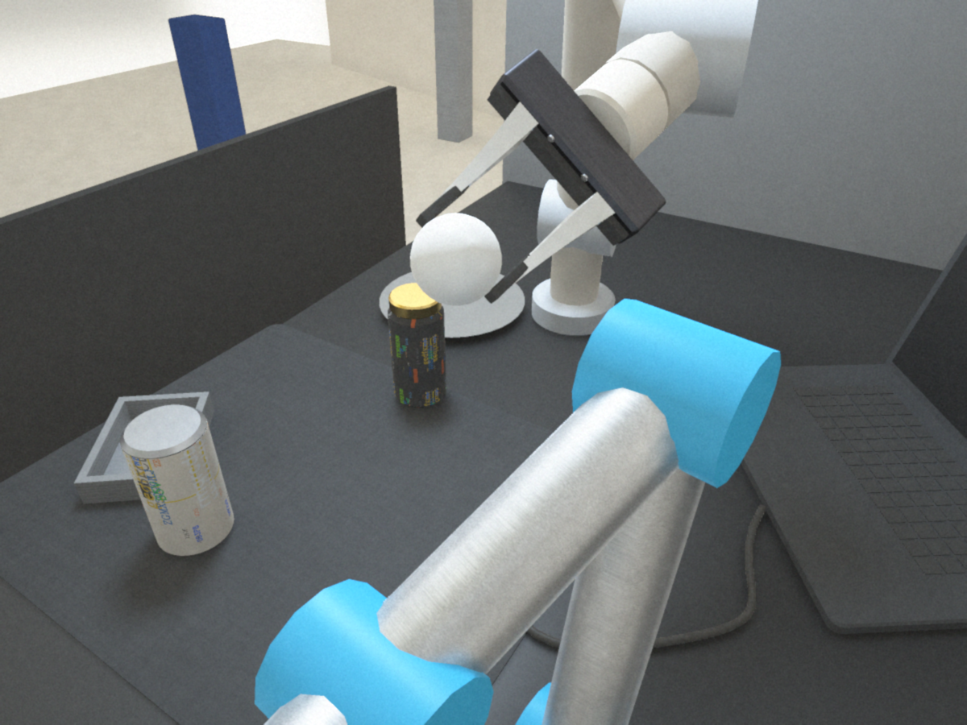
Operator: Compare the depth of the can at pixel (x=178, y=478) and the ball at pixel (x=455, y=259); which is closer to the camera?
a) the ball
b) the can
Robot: a
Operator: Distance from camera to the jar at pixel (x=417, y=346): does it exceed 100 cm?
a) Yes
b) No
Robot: b
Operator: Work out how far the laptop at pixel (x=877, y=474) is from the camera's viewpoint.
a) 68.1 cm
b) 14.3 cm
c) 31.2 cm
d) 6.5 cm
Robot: a
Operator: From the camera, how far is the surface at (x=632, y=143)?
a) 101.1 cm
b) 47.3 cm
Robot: b
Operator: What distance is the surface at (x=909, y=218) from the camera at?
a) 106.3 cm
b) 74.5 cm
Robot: a
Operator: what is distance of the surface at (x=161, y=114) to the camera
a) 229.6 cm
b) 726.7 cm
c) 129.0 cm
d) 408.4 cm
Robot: d
